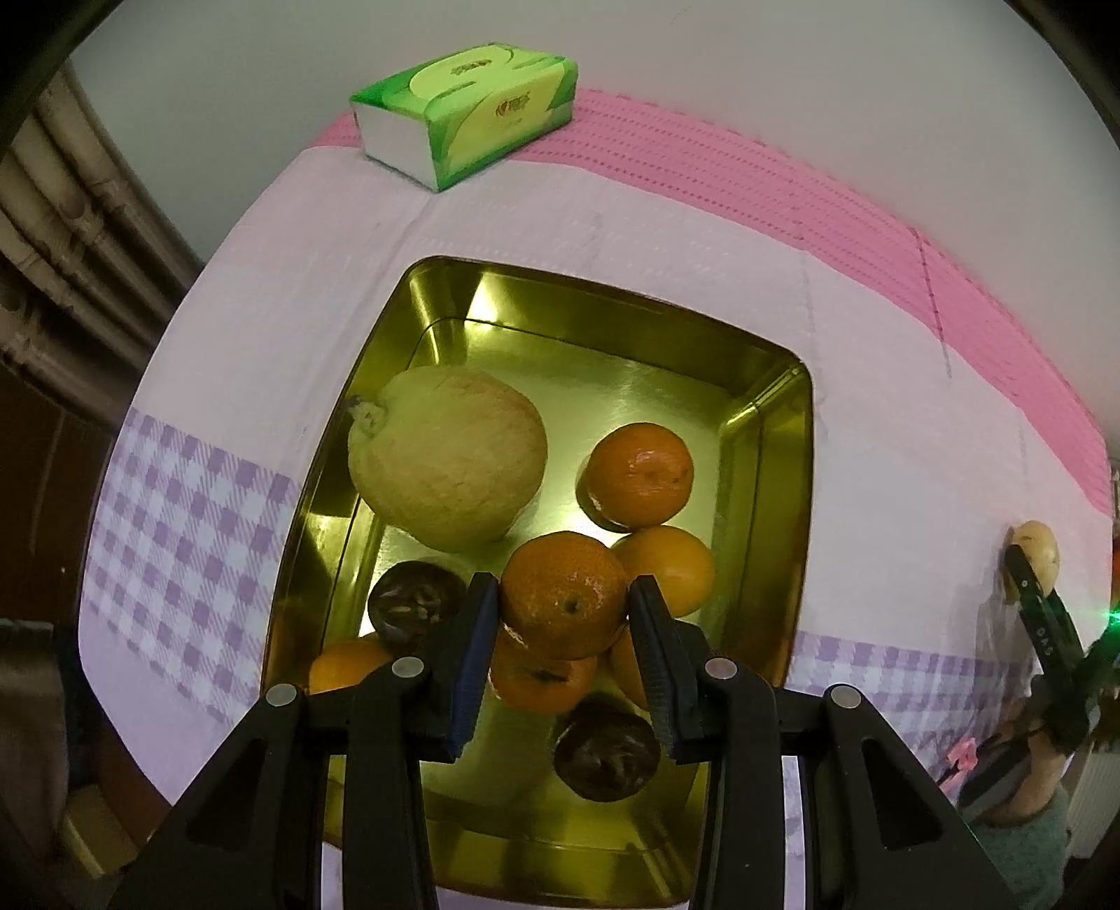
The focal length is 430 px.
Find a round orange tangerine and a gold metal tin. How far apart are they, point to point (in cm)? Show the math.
Round orange tangerine: at (564, 596), depth ≈ 10.8 cm
Gold metal tin: at (771, 449), depth ≈ 18.8 cm
Offset in the image plane ≈ 10.8 cm
Depth offset = 18.8 - 10.8 = 8.0 cm
Straight-line distance = √(offset in the image plane² + depth offset²) = √(10.8² + 8.0²) = 13.4 cm
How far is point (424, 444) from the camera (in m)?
0.121
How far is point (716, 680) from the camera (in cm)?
7.1
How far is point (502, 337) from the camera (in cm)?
20.5
